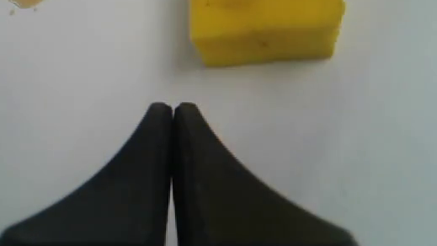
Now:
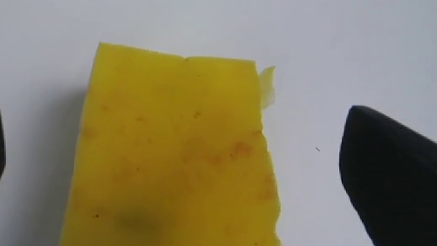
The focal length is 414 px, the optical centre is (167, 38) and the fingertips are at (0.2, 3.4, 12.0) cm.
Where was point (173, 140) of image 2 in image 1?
out of view
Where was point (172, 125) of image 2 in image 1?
out of view
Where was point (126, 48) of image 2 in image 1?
out of view
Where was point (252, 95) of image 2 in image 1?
out of view
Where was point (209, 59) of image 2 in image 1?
out of view
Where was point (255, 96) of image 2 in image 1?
out of view
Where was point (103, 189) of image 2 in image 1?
out of view
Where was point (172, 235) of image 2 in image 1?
[259, 5]
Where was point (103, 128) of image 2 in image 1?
out of view
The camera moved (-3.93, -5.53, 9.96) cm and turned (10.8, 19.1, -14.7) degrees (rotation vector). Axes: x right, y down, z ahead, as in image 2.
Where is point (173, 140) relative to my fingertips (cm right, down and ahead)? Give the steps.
In image 1: out of view, so can't triangulate
Depth by eye: about 21.9 cm
Right of the camera = (x - centre x) * depth / focal length = (173 - 167) * 21.9 / 414 = 0.3 cm
Down from the camera = (y - centre y) * depth / focal length = (140 - 38) * 21.9 / 414 = 5.4 cm
From the fingertips = (right, down, depth) - fingertips = (0.3, 5.4, 21.9) - (0.2, 3.4, 12.0) = (0.1, 2.0, 9.9) cm
If I closed now, would that point be between the fingertips? no
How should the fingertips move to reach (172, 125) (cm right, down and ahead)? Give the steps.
In image 1: out of view, so can't triangulate
Depth by eye: about 22.3 cm
Right of the camera = (x - centre x) * depth / focal length = (172 - 167) * 22.3 / 414 = 0.3 cm
Down from the camera = (y - centre y) * depth / focal length = (125 - 38) * 22.3 / 414 = 4.7 cm
From the fingertips = (right, down, depth) - fingertips = (0.3, 4.7, 22.3) - (0.2, 3.4, 12.0) = (0.1, 1.3, 10.3) cm
If I closed now, would that point be between the fingertips? no
